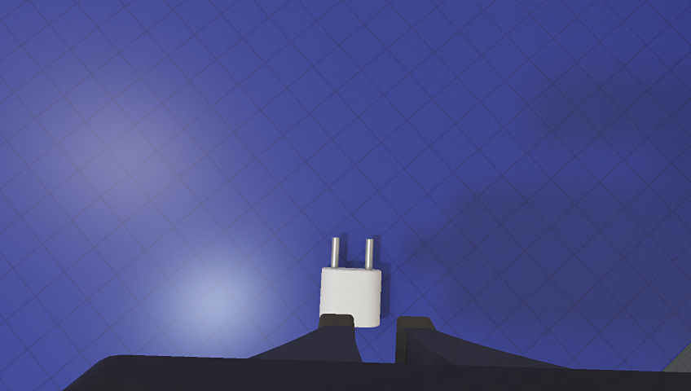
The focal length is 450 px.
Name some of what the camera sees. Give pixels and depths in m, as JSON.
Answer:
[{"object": "charger", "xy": [352, 288], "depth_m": 0.237}]

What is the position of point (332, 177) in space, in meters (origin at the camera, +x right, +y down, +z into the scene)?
(-0.008, -0.010, 0.270)

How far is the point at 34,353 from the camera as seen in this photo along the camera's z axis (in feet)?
0.837

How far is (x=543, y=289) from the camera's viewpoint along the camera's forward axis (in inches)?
10.43

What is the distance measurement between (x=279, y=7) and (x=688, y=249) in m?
0.288

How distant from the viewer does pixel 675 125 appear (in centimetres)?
27.8

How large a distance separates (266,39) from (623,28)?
0.225m

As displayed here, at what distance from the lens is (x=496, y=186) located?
0.890 ft

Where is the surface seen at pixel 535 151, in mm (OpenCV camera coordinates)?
(116, -26, 274)

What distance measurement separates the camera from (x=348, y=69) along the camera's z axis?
277 millimetres

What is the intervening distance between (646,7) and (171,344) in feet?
1.167

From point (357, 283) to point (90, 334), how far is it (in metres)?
0.156

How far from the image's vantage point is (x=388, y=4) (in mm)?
283

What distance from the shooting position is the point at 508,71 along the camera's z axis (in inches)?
11.00

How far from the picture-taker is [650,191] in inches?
10.75
